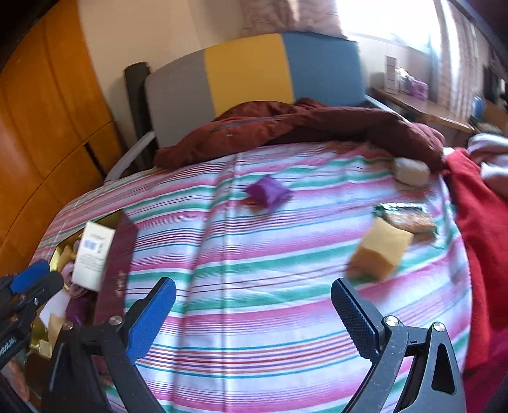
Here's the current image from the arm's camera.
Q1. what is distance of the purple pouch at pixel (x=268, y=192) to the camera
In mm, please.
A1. Somewhere near 277 millimeters.

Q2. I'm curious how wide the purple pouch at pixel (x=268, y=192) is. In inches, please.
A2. Roughly 2.0 inches.

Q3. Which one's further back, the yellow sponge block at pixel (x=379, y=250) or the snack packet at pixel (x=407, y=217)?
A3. The snack packet, by depth.

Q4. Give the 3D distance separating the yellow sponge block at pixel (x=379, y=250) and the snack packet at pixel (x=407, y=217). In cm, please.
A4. 10.0 centimeters

